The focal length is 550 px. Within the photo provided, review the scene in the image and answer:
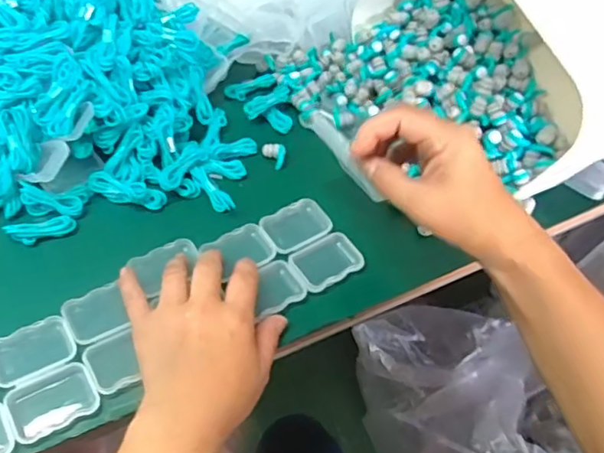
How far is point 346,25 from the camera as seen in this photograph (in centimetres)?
57.1

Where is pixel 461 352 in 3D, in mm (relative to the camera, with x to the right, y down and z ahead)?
(266, 217, 996)

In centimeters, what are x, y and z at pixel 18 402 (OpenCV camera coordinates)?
(-18.3, 11.4, 32.8)

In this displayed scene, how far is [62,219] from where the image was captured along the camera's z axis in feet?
1.35

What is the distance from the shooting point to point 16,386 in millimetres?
330

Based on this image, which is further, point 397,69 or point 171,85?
point 397,69

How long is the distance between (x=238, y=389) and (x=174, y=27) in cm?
32.7

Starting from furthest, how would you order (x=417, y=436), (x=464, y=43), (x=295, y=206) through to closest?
(x=417, y=436) > (x=464, y=43) > (x=295, y=206)

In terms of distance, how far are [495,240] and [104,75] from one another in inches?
12.63

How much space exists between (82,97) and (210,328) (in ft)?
0.72

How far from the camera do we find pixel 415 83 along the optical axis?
1.695 feet

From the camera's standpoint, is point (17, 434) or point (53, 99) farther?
point (53, 99)

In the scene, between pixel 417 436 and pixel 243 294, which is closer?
pixel 243 294

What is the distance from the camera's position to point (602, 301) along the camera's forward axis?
371mm

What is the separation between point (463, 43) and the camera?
0.52 m

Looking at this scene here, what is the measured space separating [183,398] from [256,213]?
0.669 ft

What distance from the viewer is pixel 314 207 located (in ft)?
1.56

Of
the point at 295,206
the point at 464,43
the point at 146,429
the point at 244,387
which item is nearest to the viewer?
the point at 146,429

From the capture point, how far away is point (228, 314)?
13.67 inches

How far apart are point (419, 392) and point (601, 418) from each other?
76.7cm

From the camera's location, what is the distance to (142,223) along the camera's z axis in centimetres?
45.8

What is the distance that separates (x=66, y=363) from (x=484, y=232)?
0.28 meters

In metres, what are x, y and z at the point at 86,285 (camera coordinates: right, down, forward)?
(-0.183, 0.049, 0.442)
